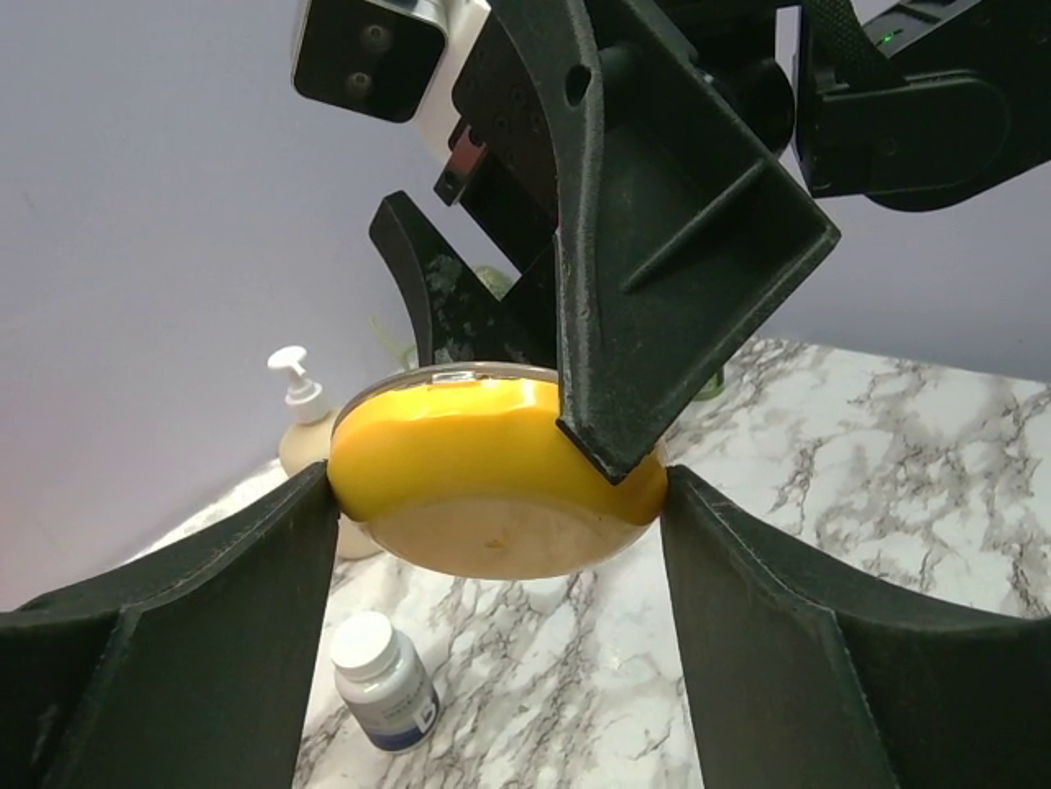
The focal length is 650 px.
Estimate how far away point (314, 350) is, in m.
0.74
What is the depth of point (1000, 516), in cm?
46.4
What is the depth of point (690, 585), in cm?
12.0
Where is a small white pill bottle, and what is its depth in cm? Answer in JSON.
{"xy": [381, 678], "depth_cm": 37.4}
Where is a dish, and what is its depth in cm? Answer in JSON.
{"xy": [495, 495], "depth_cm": 11.6}
